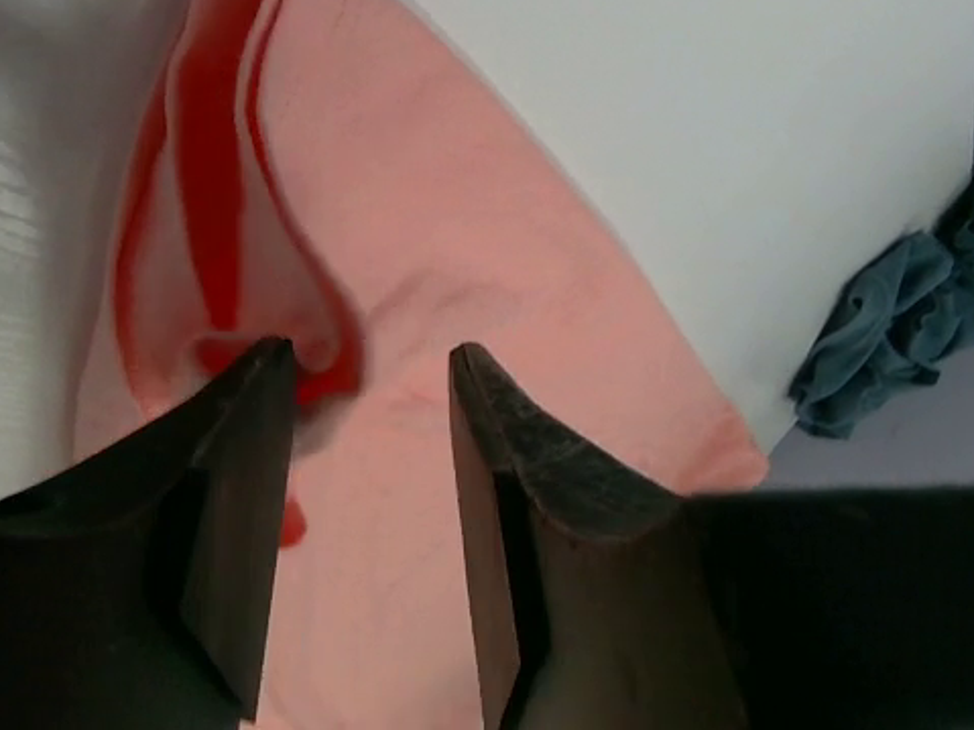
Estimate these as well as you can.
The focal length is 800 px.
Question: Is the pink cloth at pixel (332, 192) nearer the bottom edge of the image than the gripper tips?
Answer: no

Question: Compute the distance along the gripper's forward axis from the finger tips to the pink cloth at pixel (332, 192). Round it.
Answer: 6 centimetres

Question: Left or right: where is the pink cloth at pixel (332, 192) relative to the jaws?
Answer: left

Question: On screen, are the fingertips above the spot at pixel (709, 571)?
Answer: yes

